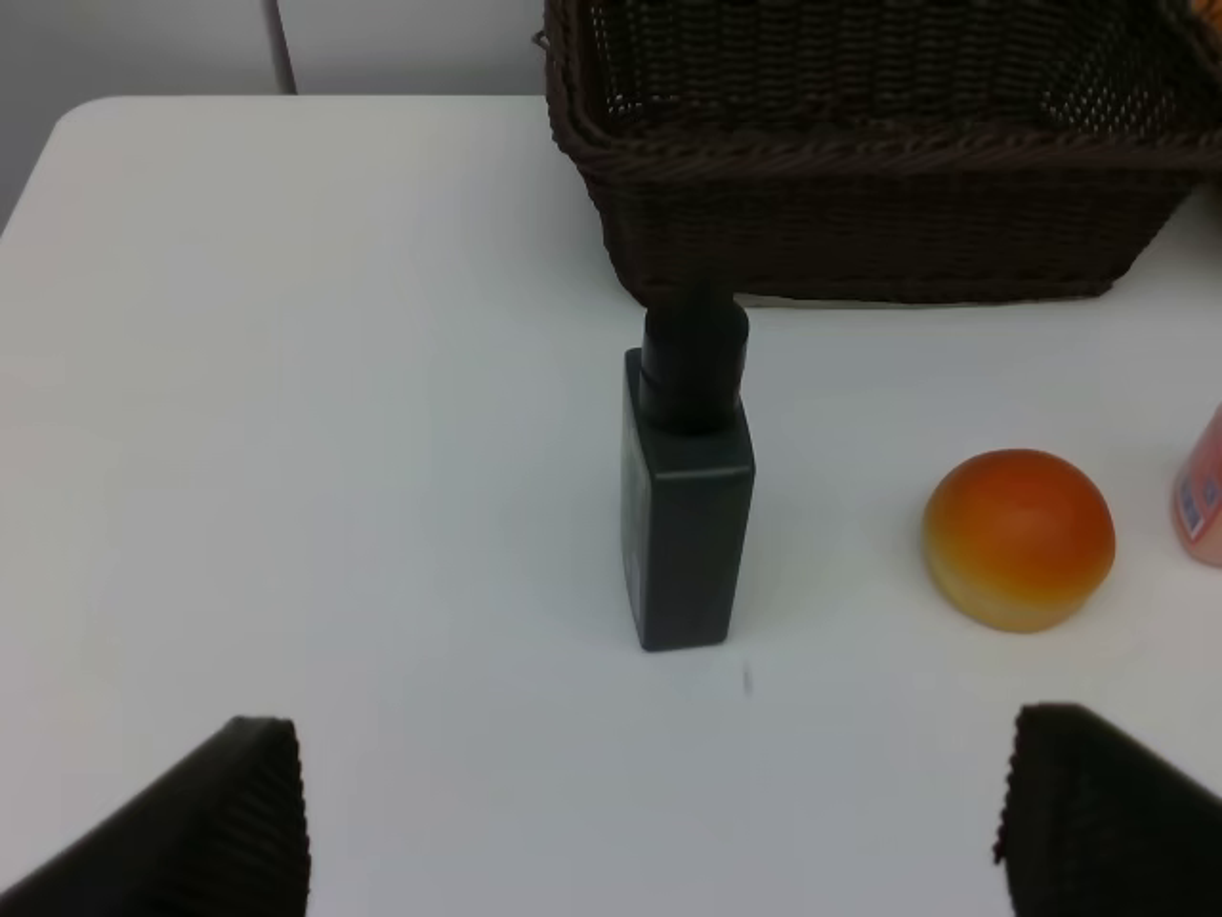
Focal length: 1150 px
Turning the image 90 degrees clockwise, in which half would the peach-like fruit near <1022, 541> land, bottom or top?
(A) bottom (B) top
A

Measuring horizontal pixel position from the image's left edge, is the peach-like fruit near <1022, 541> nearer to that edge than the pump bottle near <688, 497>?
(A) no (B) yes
A

